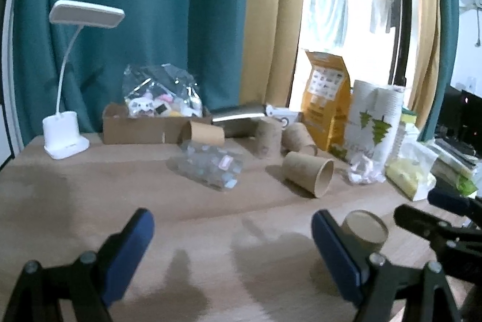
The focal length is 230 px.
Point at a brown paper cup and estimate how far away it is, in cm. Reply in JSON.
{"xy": [312, 173], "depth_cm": 35.6}
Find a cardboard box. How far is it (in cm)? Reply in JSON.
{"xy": [119, 128], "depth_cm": 46.1}
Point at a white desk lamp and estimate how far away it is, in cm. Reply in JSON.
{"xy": [63, 140], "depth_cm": 39.6}
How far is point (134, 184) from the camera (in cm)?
35.4
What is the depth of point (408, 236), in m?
0.283
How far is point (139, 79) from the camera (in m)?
0.493
